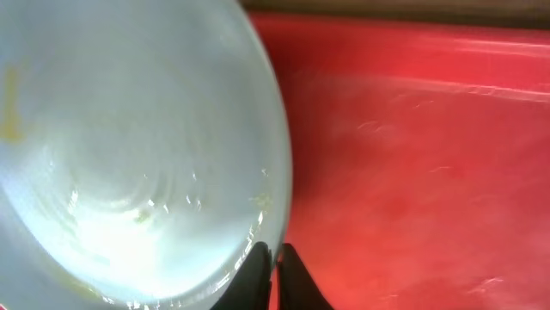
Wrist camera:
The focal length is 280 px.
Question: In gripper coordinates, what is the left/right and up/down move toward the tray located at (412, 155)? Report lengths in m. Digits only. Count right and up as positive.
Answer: 0.059, 0.022

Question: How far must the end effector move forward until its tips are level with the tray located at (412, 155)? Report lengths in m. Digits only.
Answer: 0.034

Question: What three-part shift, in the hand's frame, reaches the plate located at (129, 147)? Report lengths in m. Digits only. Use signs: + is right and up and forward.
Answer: -0.069, 0.019, 0.050

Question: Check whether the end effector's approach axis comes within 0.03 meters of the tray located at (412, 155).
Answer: no

